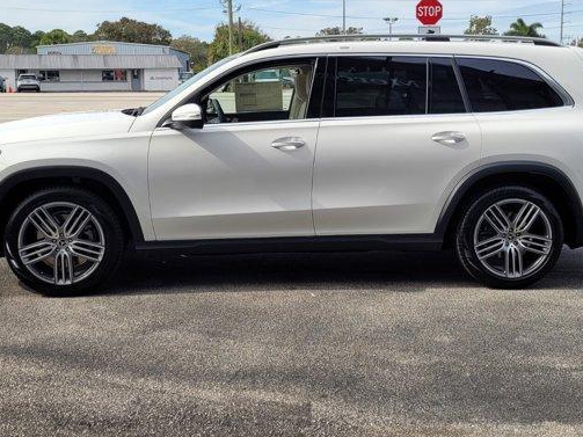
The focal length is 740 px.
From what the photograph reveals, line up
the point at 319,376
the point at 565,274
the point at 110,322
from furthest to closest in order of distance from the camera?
the point at 565,274 → the point at 110,322 → the point at 319,376

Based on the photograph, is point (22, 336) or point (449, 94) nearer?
point (22, 336)

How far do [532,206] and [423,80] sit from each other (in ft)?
4.06

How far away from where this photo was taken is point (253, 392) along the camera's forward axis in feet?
12.7

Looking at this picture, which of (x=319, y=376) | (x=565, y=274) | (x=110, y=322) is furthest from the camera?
(x=565, y=274)

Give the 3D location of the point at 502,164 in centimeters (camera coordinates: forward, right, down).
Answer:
(538, 154, -40)

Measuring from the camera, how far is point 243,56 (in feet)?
18.0

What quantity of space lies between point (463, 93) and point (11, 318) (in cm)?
360

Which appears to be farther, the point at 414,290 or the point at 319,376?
the point at 414,290

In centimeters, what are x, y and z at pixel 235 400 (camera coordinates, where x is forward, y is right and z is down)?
(379, -28, 93)

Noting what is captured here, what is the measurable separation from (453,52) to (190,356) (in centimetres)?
297

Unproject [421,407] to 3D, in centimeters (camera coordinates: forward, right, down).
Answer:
(371, 65, 94)

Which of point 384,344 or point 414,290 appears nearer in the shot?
point 384,344

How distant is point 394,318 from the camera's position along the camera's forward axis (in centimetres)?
498

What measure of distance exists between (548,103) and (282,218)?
219 cm

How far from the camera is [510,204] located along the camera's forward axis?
18.1 ft

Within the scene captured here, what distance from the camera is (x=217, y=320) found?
495cm

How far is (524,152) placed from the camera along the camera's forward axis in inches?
212

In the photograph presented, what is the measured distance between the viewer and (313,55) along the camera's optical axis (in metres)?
5.46

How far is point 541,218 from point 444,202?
0.74 m

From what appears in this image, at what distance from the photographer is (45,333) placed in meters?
4.73

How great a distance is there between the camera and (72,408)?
3.70 meters

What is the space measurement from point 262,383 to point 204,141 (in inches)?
78.0
